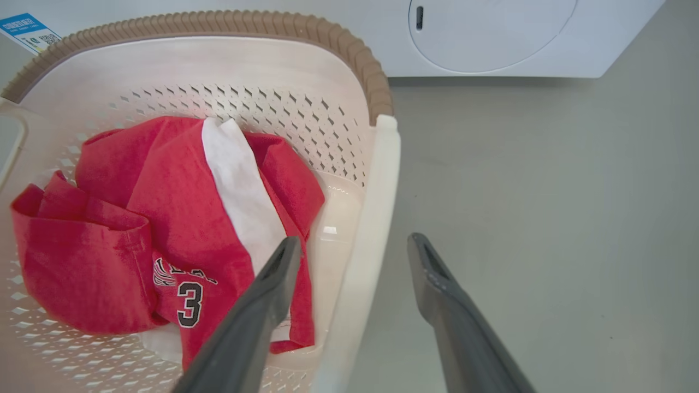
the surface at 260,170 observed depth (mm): 192
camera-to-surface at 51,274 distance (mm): 167
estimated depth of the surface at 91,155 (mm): 188
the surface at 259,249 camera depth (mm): 183
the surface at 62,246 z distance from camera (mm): 170
